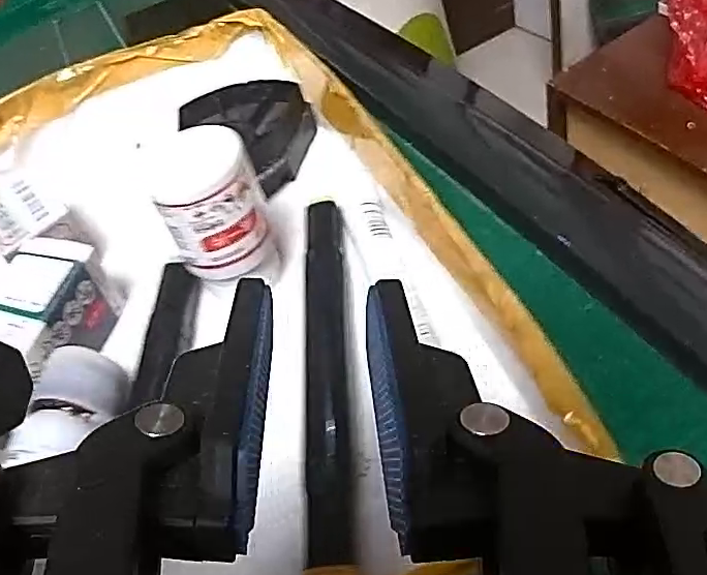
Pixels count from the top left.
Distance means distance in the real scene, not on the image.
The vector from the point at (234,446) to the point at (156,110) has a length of 26.2 centimeters.
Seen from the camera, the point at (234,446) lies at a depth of 8.7 centimeters.
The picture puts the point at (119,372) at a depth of 19.5 centimeters.
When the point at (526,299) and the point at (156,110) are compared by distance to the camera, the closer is the point at (526,299).
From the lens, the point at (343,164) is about 25.3 centimeters away.
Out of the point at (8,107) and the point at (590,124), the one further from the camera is the point at (590,124).
